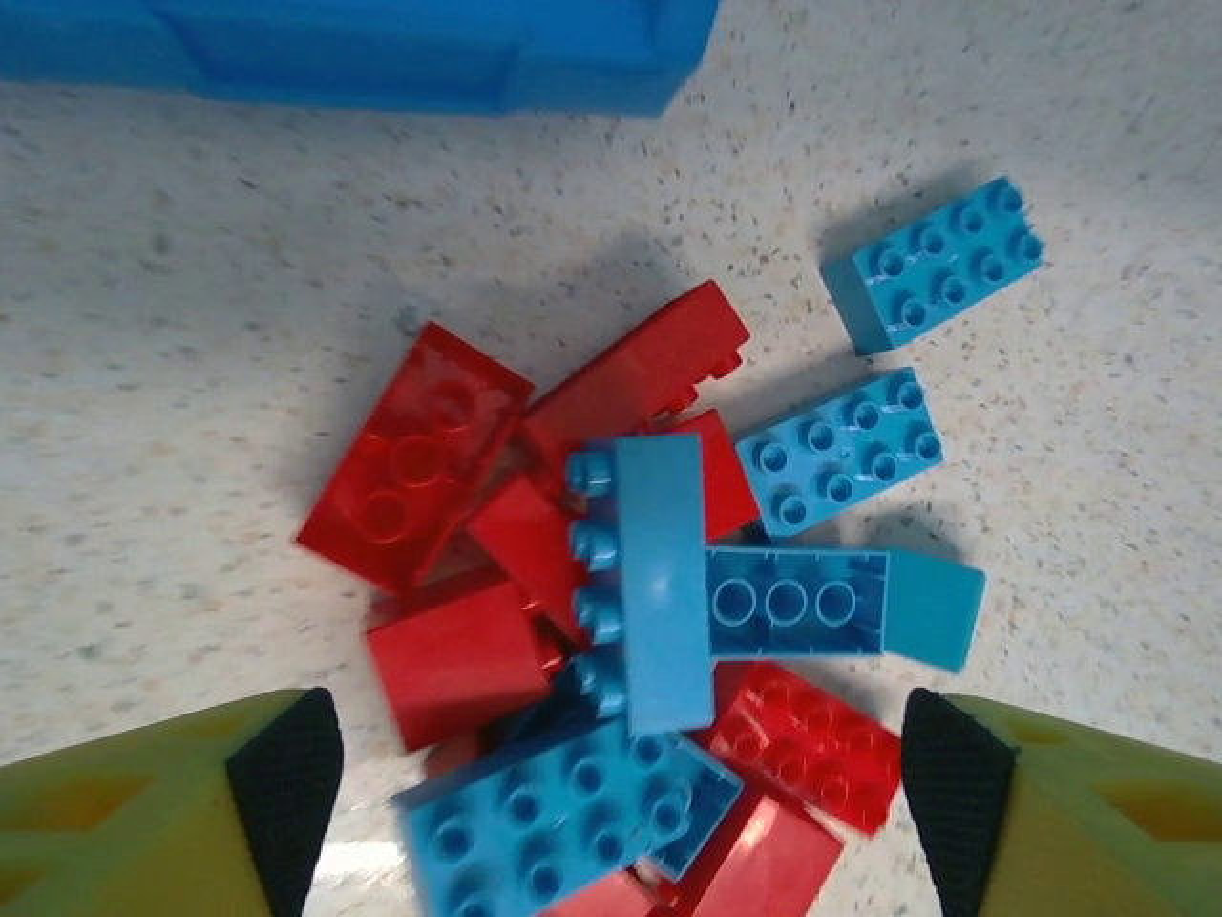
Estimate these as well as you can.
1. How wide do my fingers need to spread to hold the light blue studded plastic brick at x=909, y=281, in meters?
0.030 m
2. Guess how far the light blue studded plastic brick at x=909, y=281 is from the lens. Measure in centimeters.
22.4 cm
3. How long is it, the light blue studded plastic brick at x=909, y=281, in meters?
0.066 m
